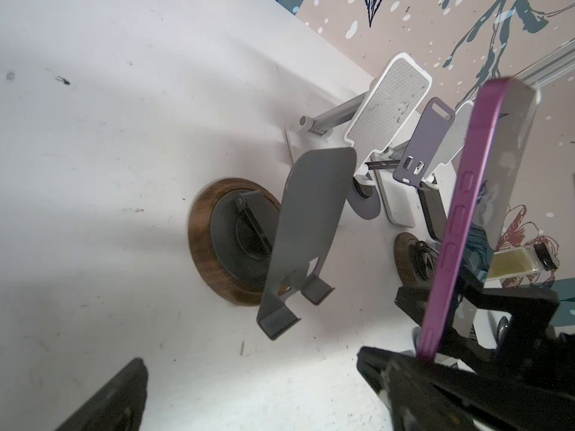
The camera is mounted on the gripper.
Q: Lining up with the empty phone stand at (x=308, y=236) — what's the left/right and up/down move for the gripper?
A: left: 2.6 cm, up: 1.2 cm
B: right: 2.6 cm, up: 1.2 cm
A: B: right: 2.6 cm, up: 1.2 cm
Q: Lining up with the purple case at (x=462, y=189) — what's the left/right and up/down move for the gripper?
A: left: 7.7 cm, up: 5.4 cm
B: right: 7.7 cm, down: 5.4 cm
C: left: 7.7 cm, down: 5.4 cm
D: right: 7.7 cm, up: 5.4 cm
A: D: right: 7.7 cm, up: 5.4 cm
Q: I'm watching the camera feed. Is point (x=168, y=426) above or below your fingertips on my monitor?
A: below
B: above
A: A: below
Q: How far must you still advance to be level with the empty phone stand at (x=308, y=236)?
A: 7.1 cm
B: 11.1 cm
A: A: 7.1 cm
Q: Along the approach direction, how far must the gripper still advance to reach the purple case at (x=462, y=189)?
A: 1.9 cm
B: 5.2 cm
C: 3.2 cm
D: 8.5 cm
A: C: 3.2 cm
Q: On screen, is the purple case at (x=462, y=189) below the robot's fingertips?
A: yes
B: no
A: B: no
